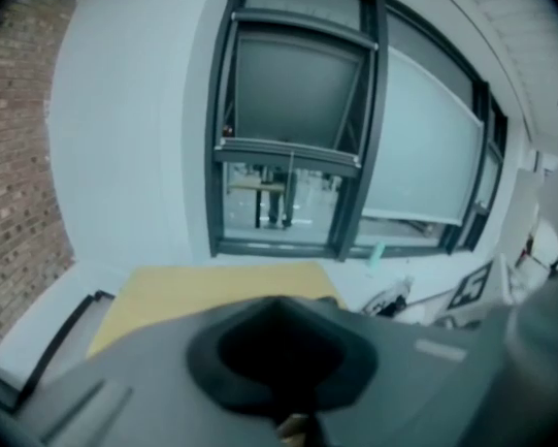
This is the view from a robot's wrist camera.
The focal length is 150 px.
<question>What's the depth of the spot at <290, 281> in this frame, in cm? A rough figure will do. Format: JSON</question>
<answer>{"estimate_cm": 42}</answer>
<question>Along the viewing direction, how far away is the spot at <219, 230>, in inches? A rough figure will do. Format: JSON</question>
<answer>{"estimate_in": 41}</answer>
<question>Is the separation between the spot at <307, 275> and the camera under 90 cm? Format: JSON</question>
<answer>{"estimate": true}</answer>
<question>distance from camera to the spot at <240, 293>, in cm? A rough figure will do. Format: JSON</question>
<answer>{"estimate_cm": 37}</answer>
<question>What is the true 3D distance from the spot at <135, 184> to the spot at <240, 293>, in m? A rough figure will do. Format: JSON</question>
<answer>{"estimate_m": 0.65}</answer>
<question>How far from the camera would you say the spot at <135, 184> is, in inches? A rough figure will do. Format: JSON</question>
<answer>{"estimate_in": 20}</answer>
